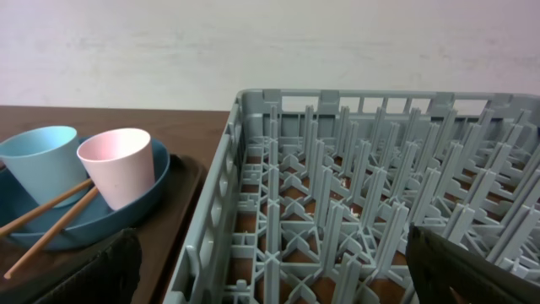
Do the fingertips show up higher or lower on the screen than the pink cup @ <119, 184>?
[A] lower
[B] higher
[A] lower

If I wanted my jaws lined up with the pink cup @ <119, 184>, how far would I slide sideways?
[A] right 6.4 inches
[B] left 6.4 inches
[B] left 6.4 inches

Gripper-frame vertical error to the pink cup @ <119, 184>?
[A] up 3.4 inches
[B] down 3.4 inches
[B] down 3.4 inches

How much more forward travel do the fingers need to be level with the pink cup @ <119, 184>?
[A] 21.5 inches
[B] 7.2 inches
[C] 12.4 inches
[B] 7.2 inches

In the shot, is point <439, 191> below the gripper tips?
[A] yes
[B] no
[B] no

